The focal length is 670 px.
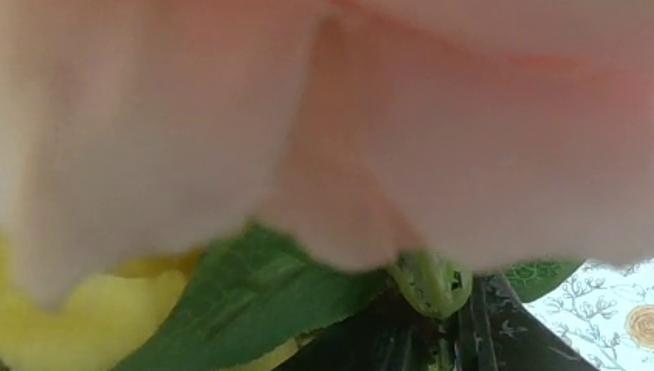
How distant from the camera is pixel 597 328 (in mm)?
460

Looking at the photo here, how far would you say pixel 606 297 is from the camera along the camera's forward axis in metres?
0.476

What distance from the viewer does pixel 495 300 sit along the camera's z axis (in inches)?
4.13

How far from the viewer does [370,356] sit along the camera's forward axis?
86 mm

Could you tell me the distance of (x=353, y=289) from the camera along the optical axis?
109 millimetres

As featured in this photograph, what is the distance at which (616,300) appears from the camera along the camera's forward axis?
0.472m

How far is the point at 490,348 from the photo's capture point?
0.086 meters
